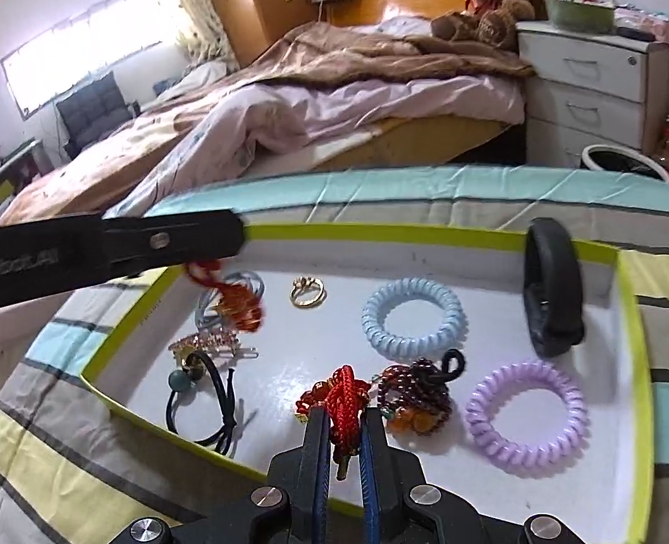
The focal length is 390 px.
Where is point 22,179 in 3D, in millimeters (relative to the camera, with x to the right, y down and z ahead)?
(-2029, -690, 1895)

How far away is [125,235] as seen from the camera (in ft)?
0.33

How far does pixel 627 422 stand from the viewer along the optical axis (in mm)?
114

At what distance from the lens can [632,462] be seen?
9.7cm

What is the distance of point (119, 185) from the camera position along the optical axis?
77.5 centimetres

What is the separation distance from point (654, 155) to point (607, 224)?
3.296 ft

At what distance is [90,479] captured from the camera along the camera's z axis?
16.9cm

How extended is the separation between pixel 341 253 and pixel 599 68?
1003mm

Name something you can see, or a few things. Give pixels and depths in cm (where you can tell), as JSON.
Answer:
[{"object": "bed", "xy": [281, 107], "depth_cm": 74.9}, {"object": "gold ring", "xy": [307, 294]}, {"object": "blue coil band", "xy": [413, 319]}, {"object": "red knotted bracelet", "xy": [233, 294]}, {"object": "black wristband", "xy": [552, 294], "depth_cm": 14.3}, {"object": "black hair tie", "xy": [211, 405]}]

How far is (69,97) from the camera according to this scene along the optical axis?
1.97 metres

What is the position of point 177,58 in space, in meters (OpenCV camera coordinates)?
(-1.126, -1.595, 2.377)

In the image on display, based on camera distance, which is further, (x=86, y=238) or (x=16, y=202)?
(x=16, y=202)

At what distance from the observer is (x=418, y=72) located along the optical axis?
0.92m

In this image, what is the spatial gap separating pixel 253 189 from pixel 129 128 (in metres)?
1.70

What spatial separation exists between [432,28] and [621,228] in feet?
3.99

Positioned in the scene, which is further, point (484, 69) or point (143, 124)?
point (143, 124)

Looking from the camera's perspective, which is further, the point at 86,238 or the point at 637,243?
the point at 637,243

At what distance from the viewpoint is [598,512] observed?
0.336 ft
